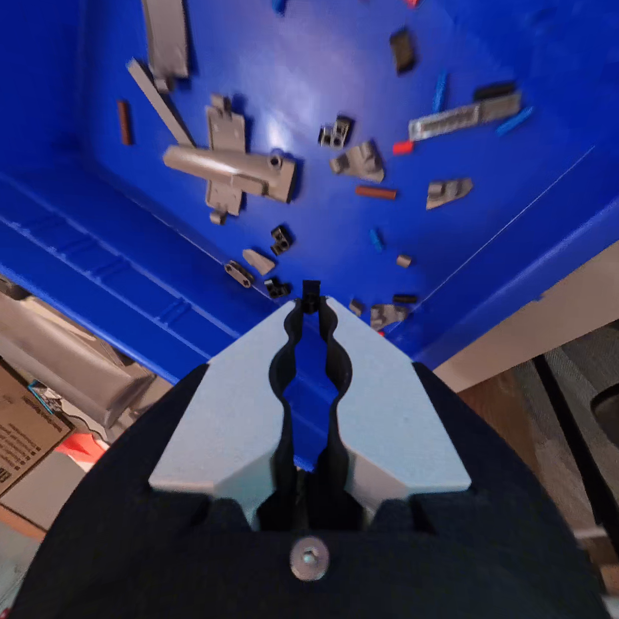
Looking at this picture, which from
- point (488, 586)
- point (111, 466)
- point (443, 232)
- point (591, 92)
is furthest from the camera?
point (443, 232)

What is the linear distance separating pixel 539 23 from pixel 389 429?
0.131m

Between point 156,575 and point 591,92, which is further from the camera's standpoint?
point 591,92

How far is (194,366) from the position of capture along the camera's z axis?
19.3 cm

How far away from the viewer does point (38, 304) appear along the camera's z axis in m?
0.301

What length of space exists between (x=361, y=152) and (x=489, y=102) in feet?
0.203

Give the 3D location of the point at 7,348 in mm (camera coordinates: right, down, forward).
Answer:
(-327, 44, 349)

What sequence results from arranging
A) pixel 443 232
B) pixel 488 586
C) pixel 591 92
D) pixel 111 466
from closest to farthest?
pixel 488 586 → pixel 111 466 → pixel 591 92 → pixel 443 232

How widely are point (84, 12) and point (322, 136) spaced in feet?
0.497

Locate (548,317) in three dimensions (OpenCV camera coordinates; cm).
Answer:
(15.2, 0.6, 20.3)

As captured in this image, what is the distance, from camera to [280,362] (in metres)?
0.096

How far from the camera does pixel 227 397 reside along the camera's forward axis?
8.2 centimetres

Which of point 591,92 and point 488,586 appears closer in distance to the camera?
point 488,586

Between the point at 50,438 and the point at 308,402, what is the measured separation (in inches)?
18.44

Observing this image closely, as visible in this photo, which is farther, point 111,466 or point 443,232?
point 443,232

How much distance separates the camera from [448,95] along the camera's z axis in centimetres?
16.5

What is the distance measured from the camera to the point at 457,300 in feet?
0.607

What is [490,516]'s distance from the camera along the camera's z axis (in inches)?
2.16

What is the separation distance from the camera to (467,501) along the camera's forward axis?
0.057 metres

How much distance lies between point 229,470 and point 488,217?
187 mm

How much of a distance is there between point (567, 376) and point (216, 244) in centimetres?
121.7

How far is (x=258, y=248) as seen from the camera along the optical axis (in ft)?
0.784

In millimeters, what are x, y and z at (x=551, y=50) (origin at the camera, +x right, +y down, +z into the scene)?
(81, -85, 114)
